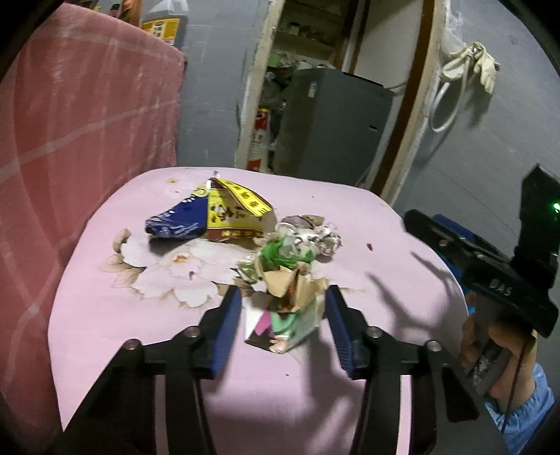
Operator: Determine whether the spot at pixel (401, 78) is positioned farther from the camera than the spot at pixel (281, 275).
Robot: yep
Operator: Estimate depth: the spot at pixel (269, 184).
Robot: about 32.3 cm
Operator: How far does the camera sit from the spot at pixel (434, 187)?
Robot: about 78.9 cm
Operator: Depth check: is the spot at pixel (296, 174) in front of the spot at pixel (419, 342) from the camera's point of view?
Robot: nope
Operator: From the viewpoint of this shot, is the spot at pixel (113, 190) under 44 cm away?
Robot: yep
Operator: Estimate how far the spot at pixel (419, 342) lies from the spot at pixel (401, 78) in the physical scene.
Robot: about 143.6 cm
